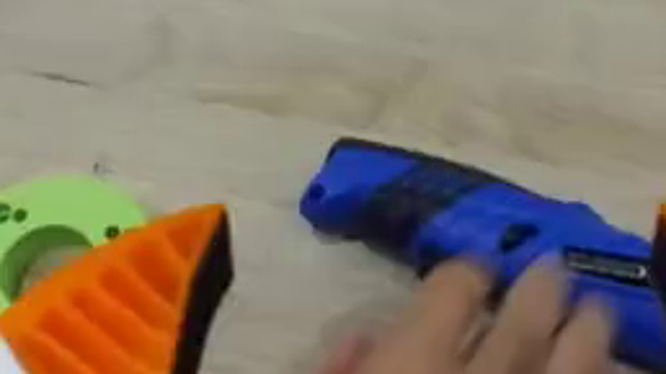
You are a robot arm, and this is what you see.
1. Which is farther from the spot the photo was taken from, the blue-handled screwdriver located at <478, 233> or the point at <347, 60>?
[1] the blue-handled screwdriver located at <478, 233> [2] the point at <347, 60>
2
